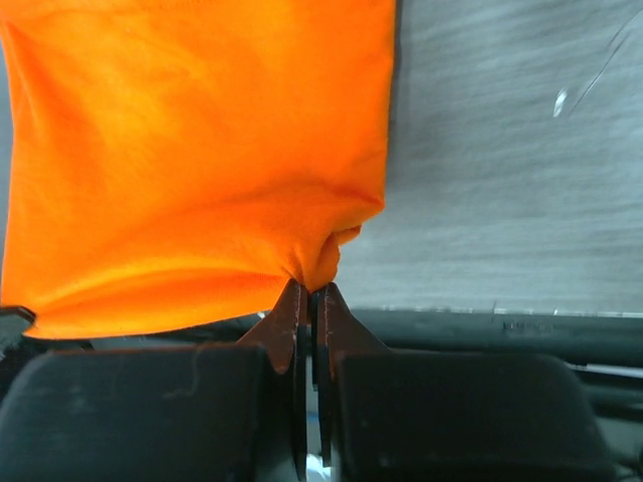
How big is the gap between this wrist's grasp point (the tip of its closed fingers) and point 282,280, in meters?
0.017

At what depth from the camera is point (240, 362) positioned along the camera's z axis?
0.035 meters

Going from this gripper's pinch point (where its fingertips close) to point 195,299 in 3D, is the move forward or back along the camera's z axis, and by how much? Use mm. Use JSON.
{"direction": "forward", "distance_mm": 29}

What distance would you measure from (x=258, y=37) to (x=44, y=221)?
15.7 centimetres

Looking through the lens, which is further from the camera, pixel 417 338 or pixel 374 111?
pixel 417 338

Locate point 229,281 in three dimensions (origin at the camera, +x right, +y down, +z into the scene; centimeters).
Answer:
(-4.1, 1.8, 17.2)

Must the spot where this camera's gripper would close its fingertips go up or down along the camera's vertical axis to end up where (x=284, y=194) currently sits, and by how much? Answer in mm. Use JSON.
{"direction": "up", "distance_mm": 39}

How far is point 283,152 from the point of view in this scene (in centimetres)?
17.9

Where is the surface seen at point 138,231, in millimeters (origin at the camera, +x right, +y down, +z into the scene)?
(-96, -5, 203)

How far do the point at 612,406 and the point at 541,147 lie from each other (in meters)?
0.137

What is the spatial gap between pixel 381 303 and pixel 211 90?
141 mm

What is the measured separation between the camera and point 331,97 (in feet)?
0.546

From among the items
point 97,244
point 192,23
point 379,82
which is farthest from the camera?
point 97,244

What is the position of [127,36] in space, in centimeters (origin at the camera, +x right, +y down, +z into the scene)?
(-9.8, -10.2, 19.4)

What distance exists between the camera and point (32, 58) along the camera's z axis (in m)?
0.215

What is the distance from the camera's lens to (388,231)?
0.197m

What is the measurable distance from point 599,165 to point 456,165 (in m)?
0.052

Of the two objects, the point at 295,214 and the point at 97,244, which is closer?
the point at 295,214

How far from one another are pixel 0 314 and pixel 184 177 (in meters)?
0.129

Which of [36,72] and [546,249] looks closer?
[546,249]

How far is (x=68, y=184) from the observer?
216 mm

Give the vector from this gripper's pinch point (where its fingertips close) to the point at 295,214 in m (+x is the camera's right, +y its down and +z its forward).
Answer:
(-0.009, -0.029, 0.015)

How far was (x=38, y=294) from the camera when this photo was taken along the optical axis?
0.216 metres

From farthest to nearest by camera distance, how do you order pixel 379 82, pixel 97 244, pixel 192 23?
pixel 97 244
pixel 192 23
pixel 379 82

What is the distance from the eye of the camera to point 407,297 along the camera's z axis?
211 mm

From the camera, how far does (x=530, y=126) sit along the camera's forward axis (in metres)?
0.150

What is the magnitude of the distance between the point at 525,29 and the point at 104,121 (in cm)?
20.3
